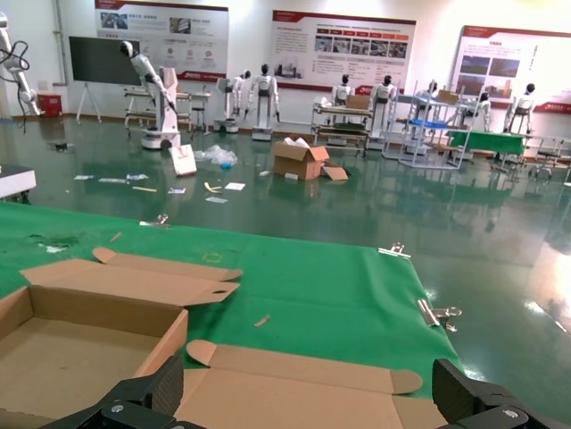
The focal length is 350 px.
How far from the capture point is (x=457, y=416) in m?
0.12

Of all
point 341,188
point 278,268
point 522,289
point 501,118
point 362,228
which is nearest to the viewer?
point 278,268

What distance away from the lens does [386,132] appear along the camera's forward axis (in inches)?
241.87

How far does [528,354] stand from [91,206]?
3345 millimetres

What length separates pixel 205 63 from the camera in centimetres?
628.8

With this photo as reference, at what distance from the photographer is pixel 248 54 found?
6229 millimetres

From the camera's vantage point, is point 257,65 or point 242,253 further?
point 257,65

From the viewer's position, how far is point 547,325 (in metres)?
1.89

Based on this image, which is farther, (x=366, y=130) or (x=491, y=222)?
(x=366, y=130)

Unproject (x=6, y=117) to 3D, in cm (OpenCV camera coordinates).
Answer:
(-483.5, -171.0, 595.2)

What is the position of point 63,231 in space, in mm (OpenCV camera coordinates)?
(-515, 32, 798)

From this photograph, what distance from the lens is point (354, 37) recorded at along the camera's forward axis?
5970 millimetres

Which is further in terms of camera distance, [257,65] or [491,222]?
[257,65]

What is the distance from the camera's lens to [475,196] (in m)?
4.37

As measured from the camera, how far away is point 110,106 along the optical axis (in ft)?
21.37

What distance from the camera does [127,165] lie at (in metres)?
4.36

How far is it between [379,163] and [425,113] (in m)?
1.06

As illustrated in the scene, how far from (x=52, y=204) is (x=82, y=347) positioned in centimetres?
318.5

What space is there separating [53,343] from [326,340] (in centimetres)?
37.2

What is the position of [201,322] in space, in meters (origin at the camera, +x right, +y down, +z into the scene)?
(-0.130, 0.159, 0.527)

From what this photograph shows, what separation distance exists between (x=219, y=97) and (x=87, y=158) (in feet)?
8.95

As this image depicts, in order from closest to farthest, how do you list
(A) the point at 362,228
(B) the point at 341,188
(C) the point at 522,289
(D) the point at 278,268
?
1. (D) the point at 278,268
2. (C) the point at 522,289
3. (A) the point at 362,228
4. (B) the point at 341,188

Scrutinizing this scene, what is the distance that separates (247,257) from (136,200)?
2.89m
